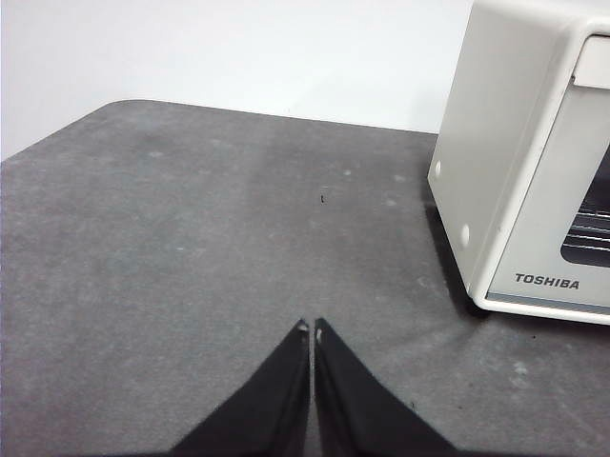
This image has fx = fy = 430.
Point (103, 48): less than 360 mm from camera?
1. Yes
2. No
2. No
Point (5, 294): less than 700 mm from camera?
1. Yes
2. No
1. Yes
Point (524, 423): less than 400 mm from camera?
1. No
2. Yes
2. Yes
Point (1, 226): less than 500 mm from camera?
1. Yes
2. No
1. Yes
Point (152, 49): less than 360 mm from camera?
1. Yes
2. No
2. No
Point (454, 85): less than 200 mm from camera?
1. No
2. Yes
1. No
